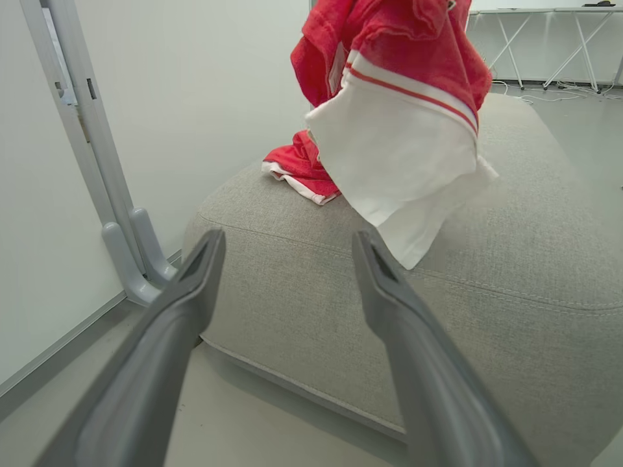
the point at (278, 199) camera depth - 0.41 meters
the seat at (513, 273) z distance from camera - 0.30 meters
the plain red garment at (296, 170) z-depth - 0.41 meters
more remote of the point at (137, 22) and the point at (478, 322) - The point at (137, 22)
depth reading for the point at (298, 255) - 0.36 meters
